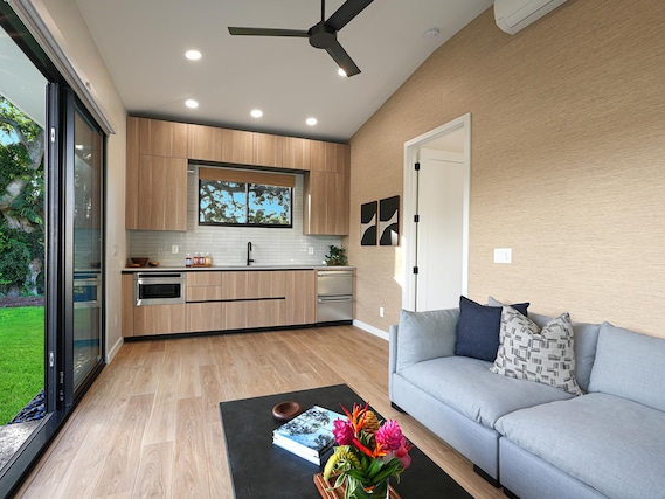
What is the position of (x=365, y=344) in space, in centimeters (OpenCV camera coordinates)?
(40, 118, 420)

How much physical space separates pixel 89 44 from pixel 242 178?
246 cm

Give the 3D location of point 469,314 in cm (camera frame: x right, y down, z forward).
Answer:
(98, 47, 247)

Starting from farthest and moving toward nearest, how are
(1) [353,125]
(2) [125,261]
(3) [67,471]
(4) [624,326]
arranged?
(1) [353,125], (2) [125,261], (4) [624,326], (3) [67,471]

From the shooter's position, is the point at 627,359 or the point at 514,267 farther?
the point at 514,267

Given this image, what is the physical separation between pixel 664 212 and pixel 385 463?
2.17m

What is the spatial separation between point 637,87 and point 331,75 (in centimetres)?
277

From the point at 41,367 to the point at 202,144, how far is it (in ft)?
10.6

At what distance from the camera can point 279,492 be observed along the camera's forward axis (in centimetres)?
105

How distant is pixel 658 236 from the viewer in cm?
198

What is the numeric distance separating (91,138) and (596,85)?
387 cm

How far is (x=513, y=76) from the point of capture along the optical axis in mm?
2826

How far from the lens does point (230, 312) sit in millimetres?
4493

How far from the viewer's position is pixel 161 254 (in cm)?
465

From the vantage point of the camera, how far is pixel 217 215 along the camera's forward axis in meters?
4.95

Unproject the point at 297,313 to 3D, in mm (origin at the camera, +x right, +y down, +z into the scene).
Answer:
(-516, 928, 4844)

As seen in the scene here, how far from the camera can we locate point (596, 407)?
64.7 inches

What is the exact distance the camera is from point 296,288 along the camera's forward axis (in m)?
4.82

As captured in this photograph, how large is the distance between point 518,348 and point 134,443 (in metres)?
2.35

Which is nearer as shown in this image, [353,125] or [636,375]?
[636,375]

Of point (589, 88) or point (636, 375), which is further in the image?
point (589, 88)

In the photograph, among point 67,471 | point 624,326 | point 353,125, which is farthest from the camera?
point 353,125

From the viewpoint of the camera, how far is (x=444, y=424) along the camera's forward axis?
1.97 meters
